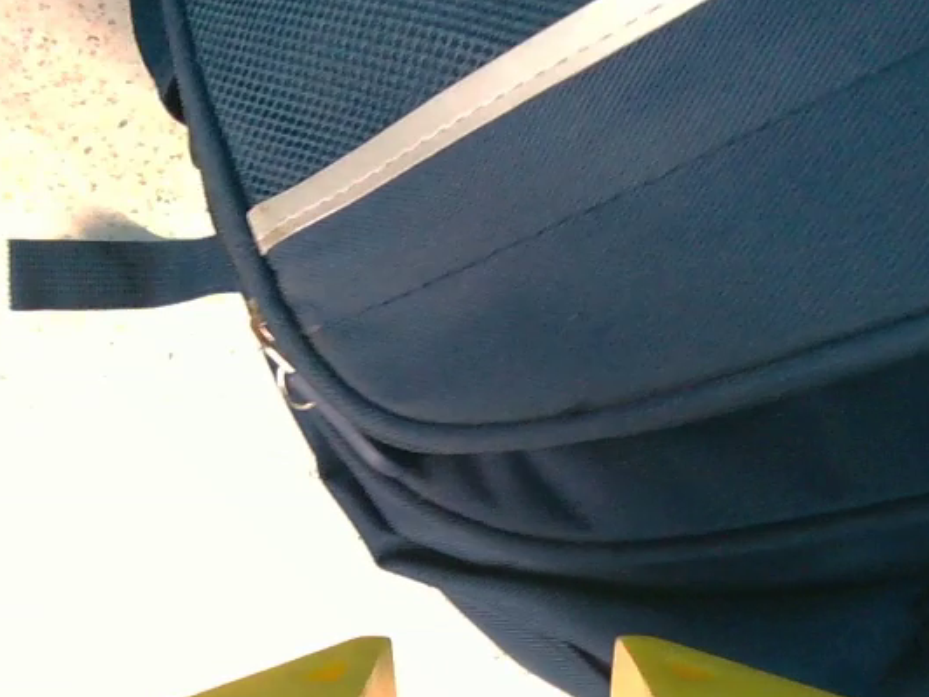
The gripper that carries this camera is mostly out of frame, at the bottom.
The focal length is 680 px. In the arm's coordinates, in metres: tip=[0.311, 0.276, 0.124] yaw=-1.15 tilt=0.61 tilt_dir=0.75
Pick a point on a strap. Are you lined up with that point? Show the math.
Strap: at (55, 273)
Spot straight below the gripper: (583, 570)
Error right in the picture ≈ -0.195 m
Error up in the picture ≈ 0.106 m
Picture right, in the arm's axes = (cos(yaw), sin(yaw)) = (cos(-1.15), sin(-1.15)) = (0.408, -0.913)
Picture up, in the arm's axes = (-sin(yaw), cos(yaw)) = (0.913, 0.408)
Move = error right × picture right + error up × picture up = -0.195 × (0.408, -0.913) + 0.106 × (0.913, 0.408) = (0.017, 0.221) m
New position = tip + move = (0.311, 0.276) + (0.017, 0.221) = (0.328, 0.497) m
Distance to move = √(0.017² + 0.221²) = 0.222 m
Lined up (within 0.02 m)? 0.222 ≥ 0.02, so no
